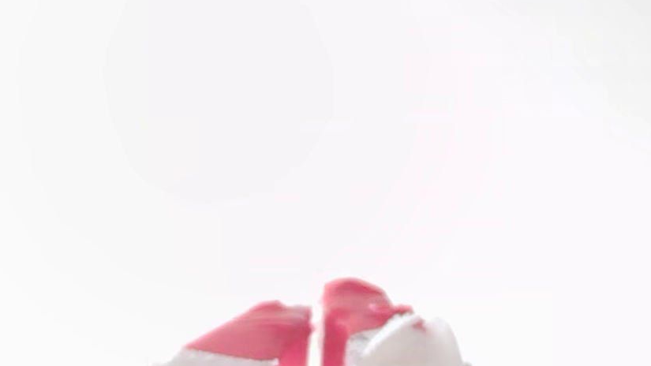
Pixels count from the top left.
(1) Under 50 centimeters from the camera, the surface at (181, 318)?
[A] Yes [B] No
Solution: A
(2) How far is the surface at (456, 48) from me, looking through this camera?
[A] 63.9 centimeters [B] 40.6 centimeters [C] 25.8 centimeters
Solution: C
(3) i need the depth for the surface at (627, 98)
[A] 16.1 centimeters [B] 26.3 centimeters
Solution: B
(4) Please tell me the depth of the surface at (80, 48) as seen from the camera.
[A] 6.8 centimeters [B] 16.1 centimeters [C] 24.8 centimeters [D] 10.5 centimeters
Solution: C
